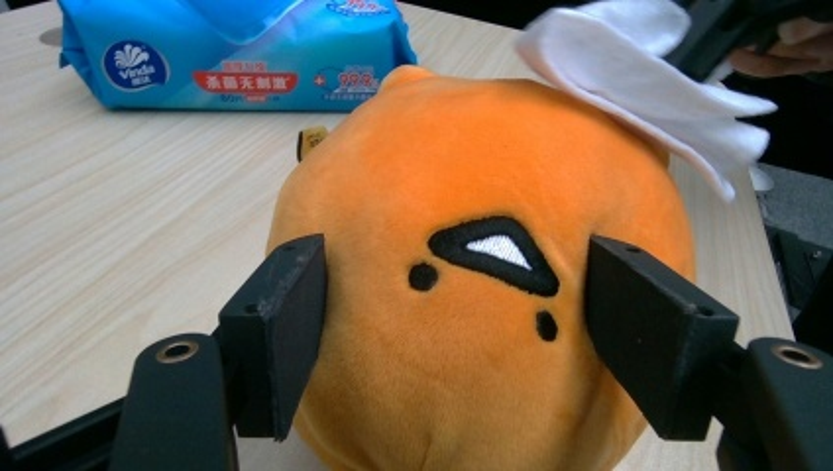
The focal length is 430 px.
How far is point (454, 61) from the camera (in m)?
0.369
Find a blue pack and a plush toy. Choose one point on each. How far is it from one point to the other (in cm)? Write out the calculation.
Blue pack: at (185, 53), depth ≈ 24.7 cm
Plush toy: at (460, 185), depth ≈ 8.9 cm
Gap in the image plane ≈ 17.3 cm
Depth gap = 24.7 − 8.9 = 15.8 cm
Distance = √(gap in the image plane² + depth gap²) = √(17.3² + 15.8²) = 23.4 cm
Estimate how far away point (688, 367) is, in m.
0.065
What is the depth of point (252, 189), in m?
0.230
